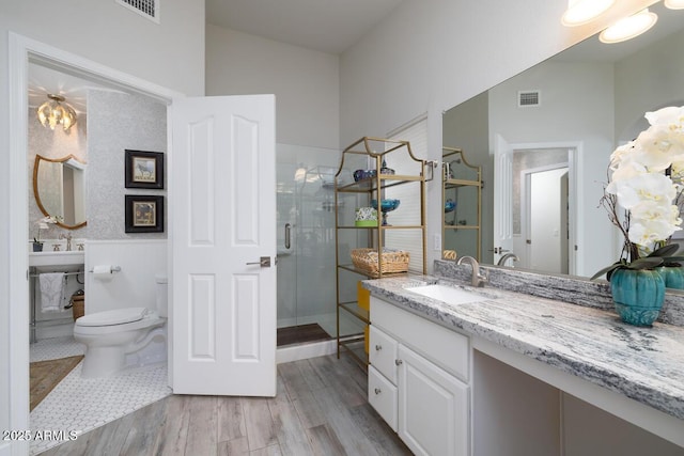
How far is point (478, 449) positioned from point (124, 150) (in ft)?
11.7

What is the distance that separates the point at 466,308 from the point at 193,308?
1752mm

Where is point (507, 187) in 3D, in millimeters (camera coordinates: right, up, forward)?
(889, 219, 1529)

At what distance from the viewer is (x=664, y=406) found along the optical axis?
57 centimetres

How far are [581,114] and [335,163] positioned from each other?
221 centimetres

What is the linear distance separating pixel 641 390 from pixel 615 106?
1055 millimetres

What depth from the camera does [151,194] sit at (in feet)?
9.59

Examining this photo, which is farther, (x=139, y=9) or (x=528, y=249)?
(x=139, y=9)

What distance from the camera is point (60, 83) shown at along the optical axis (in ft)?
8.90

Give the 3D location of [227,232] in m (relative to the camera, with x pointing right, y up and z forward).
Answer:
(-0.80, -0.03, 1.97)

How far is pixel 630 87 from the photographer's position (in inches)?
42.1

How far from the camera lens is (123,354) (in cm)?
232

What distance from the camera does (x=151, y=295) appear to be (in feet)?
9.54

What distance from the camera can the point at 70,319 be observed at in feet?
10.0

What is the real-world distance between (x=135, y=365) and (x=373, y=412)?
2.04 metres

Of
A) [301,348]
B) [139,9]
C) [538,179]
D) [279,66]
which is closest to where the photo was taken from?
[538,179]

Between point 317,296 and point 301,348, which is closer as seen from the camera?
point 301,348

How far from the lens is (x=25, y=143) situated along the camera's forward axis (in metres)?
1.39

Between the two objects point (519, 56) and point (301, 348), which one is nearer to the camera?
point (519, 56)

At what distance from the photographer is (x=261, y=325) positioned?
198 centimetres

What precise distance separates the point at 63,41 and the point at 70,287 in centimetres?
274

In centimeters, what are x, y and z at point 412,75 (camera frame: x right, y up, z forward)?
(54, 117, 218)

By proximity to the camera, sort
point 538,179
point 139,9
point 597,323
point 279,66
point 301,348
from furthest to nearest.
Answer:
point 279,66, point 301,348, point 139,9, point 538,179, point 597,323
